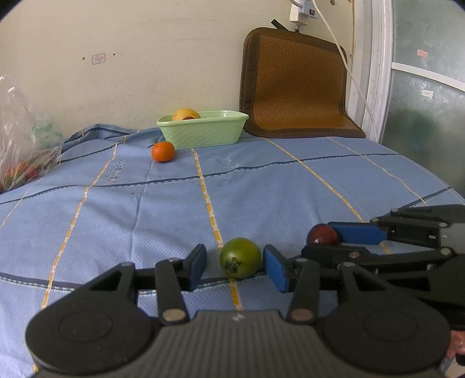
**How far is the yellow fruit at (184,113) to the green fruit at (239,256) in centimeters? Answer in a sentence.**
Taking depth into account, the yellow fruit at (184,113) and the green fruit at (239,256) are 37.1cm apart.

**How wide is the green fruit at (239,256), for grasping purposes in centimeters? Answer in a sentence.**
The estimated width of the green fruit at (239,256) is 2.7cm.

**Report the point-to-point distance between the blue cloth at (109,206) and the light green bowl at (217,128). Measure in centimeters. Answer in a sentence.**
A string stretched from the blue cloth at (109,206) to the light green bowl at (217,128) would measure 22.9cm.

